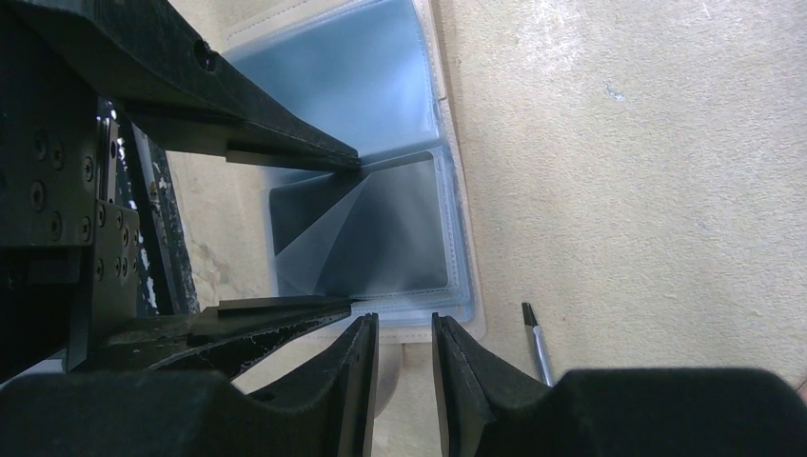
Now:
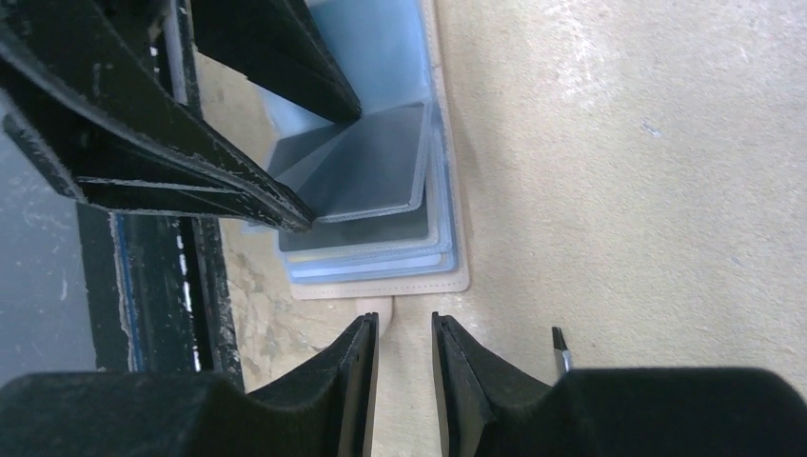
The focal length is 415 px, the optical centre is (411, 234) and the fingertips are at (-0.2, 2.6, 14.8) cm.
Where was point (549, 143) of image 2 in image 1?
[511, 112]
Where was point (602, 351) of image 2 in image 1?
[573, 325]
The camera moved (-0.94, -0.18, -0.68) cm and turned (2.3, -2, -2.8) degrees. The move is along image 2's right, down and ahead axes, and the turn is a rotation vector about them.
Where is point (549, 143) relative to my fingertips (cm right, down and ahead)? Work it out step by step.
In image 1: (511, 112)
Lens distortion: small
Corrected for the turn = (511, 112) rotated by (-2.3, 2, 2.8) degrees = (531, 134)
Parallax in x = 531 - 549 = -18 px
Pixels from centre = 531 - 411 = 120 px
Depth = (focal length · move right - pixels from centre · move ahead) / parallax = (415 · (-0.94) - 120 · (-0.68)) / (-18) = (-390.1 - (-81.6)) / (-18) = -308.5 / (-18) = 17.1 cm
Right of the camera = (x - centre x) · depth / focal length = (549 - 411) · 17.1 / 415 = 5.7 cm
Down from the camera = (y - centre y) · depth / focal length = (143 - 234) · 17.1 / 415 = -3.7 cm
Offset = (right, down, depth) - fingertips = (5.7, -3.7, 17.1) - (-0.2, 2.6, 14.8) = (5.9, -6.3, 2.3) cm
Would closing now pinch that exact spot? no
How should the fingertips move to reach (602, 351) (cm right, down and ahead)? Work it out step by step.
In image 1: (573, 325)
Lens distortion: small
Corrected for the turn = (573, 325) rotated by (-2.3, 2, 2.8) degrees = (586, 352)
Parallax in x = 586 - 602 = -16 px
Pixels from centre = 586 - 411 = 175 px
Depth = (focal length · move right - pixels from centre · move ahead) / parallax = (415 · (-0.94) - 175 · (-0.68)) / (-16) = (-390.1 - (-119)) / (-16) = -271.1 / (-16) = 16.9 cm
Right of the camera = (x - centre x) · depth / focal length = (602 - 411) · 16.9 / 415 = 7.8 cm
Down from the camera = (y - centre y) · depth / focal length = (351 - 234) · 16.9 / 415 = 4.8 cm
Offset = (right, down, depth) - fingertips = (7.8, 4.8, 16.9) - (-0.2, 2.6, 14.8) = (8.0, 2.2, 2.1) cm
Would closing now pinch that exact spot? no
